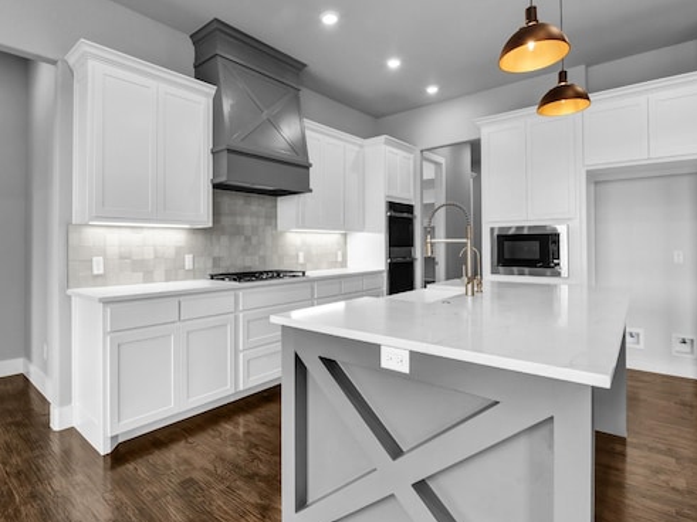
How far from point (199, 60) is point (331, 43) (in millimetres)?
1198

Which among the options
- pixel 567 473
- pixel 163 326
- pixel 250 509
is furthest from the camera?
pixel 163 326

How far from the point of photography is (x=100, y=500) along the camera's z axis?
6.64 ft

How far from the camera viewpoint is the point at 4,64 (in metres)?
3.59

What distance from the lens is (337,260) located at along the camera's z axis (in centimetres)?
525

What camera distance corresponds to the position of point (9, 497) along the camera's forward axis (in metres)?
2.01

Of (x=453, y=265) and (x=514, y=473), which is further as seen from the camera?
(x=453, y=265)

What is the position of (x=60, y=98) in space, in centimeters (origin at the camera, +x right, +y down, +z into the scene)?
(-200, -113, 265)

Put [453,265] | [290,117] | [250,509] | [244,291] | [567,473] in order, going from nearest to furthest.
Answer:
[567,473] < [250,509] < [244,291] < [290,117] < [453,265]

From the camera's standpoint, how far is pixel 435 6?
315 centimetres

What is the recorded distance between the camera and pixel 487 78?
456 cm

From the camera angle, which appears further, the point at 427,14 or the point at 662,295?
the point at 662,295

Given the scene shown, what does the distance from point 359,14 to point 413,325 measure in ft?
9.03

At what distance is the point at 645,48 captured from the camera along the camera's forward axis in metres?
3.99

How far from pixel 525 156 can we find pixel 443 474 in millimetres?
3603

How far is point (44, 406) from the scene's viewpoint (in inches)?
123

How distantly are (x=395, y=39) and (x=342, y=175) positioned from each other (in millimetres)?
1574

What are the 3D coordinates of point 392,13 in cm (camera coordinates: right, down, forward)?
(35, -199, 321)

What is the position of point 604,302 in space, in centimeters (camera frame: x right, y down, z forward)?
(132, 21, 227)

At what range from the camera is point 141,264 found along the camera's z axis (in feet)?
10.2

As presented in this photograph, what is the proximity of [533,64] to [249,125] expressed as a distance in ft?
7.52

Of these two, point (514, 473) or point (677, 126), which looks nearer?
point (514, 473)

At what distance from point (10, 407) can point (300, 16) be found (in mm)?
3822
